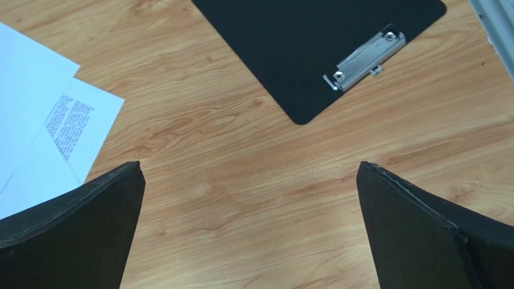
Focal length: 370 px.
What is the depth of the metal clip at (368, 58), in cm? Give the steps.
Physical span ≈ 9.9 cm
Opposite edges: (332, 88), (401, 32)
Span in pixels = √((401 − 332)² + (88 − 32)²) = 89 px
Distance from the camera = focal length × physical span ÷ span in pixels = 370 × 9.9 ÷ 89 = 41.2 cm
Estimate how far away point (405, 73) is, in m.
0.402
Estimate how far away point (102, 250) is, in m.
0.111
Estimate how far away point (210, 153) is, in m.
0.421
